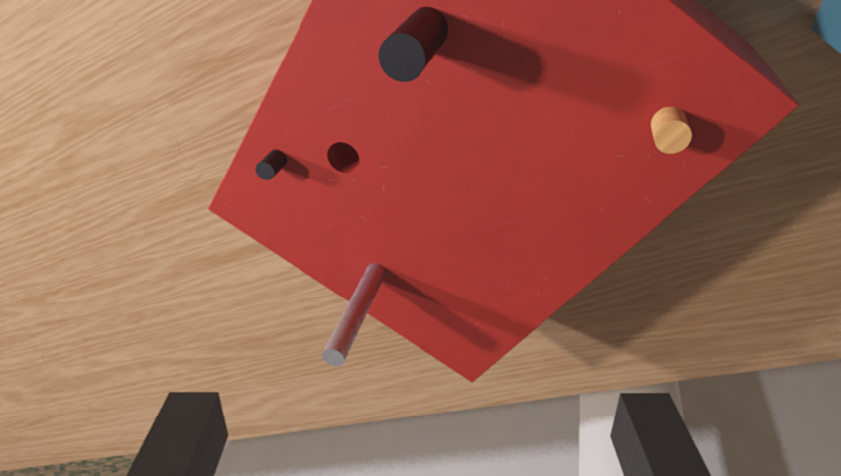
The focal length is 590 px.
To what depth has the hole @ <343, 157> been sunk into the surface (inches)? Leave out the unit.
0.5

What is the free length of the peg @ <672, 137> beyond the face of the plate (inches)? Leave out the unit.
0.5

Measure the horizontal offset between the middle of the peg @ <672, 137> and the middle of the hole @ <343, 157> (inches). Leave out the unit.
4.8

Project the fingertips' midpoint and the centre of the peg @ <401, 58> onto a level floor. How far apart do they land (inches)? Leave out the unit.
2.2

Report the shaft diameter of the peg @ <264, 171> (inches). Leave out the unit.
0.3

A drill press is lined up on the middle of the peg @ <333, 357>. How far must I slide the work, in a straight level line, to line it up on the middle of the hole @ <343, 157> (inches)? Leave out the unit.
2.2

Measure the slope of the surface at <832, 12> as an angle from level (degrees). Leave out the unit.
90

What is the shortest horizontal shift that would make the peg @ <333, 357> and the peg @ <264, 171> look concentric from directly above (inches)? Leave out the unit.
2.6

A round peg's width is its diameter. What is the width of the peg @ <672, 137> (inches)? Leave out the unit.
0.4

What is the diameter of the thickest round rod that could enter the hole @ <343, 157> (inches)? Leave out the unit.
0.5

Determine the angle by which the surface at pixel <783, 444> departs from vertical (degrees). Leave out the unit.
0

